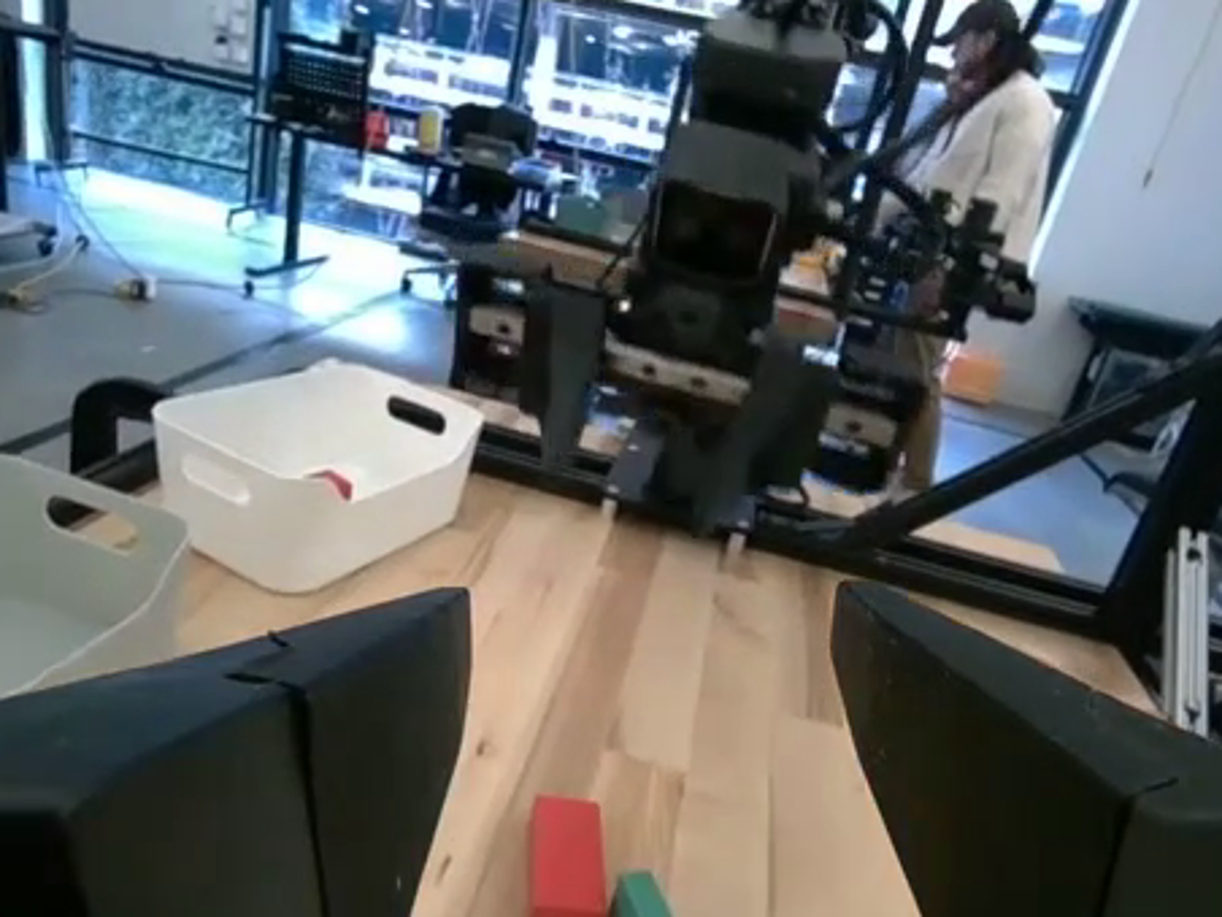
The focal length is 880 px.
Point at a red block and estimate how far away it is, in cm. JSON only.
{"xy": [571, 899], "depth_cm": 34.9}
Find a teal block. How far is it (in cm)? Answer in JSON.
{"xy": [631, 910], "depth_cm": 34.1}
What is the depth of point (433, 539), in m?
0.63
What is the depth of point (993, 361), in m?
4.54
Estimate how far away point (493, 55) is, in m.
4.14
